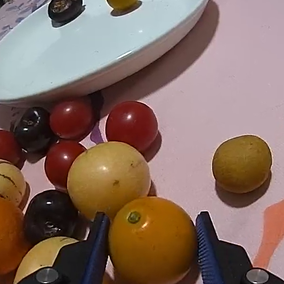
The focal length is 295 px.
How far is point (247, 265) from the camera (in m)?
0.083
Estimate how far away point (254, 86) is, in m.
0.179
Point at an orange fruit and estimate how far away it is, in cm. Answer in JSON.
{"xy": [152, 242], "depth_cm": 10.1}
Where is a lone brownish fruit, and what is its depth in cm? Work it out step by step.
Pixel: (241, 164)
Endpoints: (212, 172), (272, 157)
Size in pixels = √((272 − 212)² + (172 − 157)²) = 62 px
True size ≈ 2.8 cm
Depth = focal length × true size / size in pixels = 295 × 2.8 / 62 = 13.3 cm
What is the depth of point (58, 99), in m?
0.198
